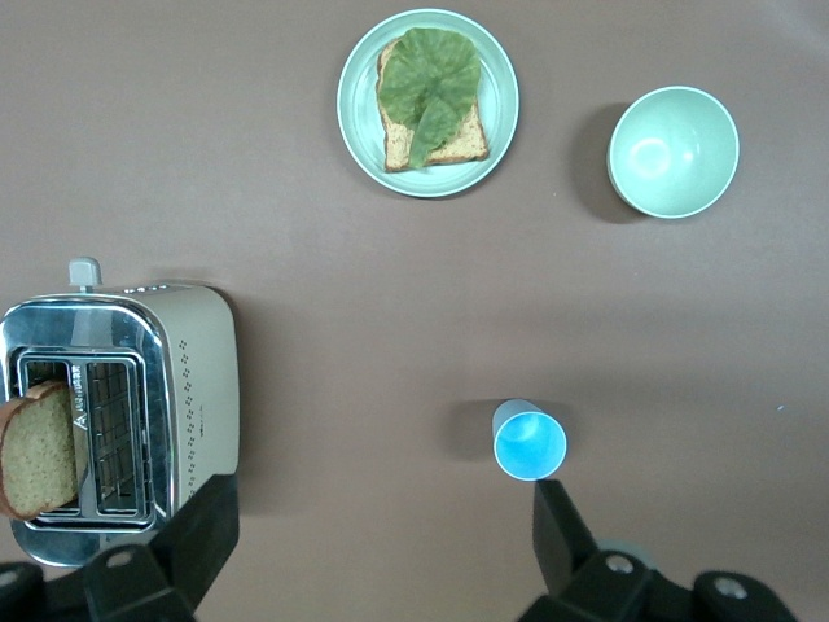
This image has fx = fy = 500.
Are the gripper fingertips closer than 20 cm to the toaster?

No

